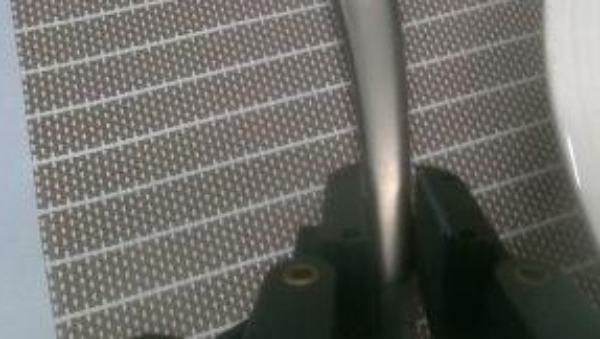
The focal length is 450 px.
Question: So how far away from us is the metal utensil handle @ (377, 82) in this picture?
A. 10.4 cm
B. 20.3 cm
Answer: A

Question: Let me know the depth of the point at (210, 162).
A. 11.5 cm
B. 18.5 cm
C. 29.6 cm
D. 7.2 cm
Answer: A

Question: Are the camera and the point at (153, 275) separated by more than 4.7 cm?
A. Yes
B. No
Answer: A

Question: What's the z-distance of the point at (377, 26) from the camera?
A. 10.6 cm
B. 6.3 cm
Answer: A

